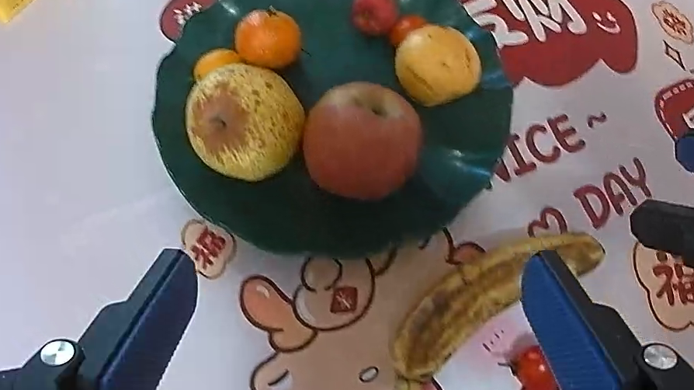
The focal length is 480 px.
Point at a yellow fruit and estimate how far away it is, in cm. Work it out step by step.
Position in the image: (438, 64)
Endpoints: (397, 79), (474, 48)
Size in the image = √((474 − 397)² + (79 − 48)²) = 83 px
True size ≈ 5.4 cm
Depth = focal length × true size ÷ size in the image = 480 × 5.4 ÷ 83 = 31.2 cm
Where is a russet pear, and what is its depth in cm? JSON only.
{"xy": [244, 121], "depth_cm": 25.6}
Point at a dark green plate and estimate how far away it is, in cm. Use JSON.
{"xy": [481, 148], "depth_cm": 29.5}
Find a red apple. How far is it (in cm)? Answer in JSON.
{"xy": [362, 138], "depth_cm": 25.2}
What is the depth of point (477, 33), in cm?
34.0
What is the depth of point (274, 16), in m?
0.282
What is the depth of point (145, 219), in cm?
28.5
